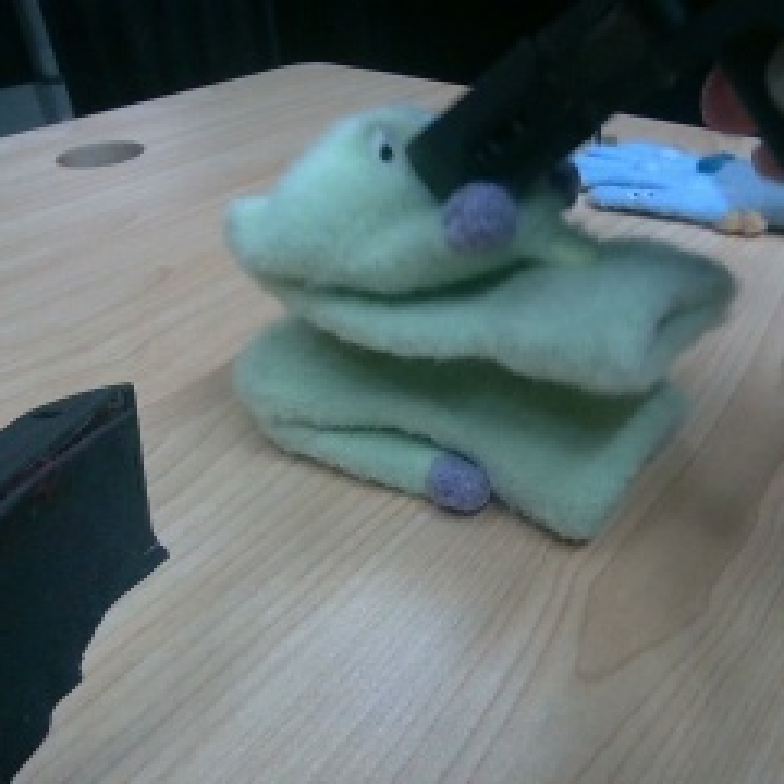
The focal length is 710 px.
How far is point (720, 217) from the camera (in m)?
0.308
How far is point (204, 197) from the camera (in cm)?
35.7
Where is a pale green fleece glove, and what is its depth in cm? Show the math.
Position in the image: (465, 383)
Opposite edges: (225, 226), (680, 417)
Apparent size = sqrt((680 - 225)^2 + (417 - 226)^2) = 493 px
True size: about 12.5 cm
Depth = focal length * true size / apparent size = 710 * 12.5 / 493 = 18.0 cm
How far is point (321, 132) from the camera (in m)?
0.440
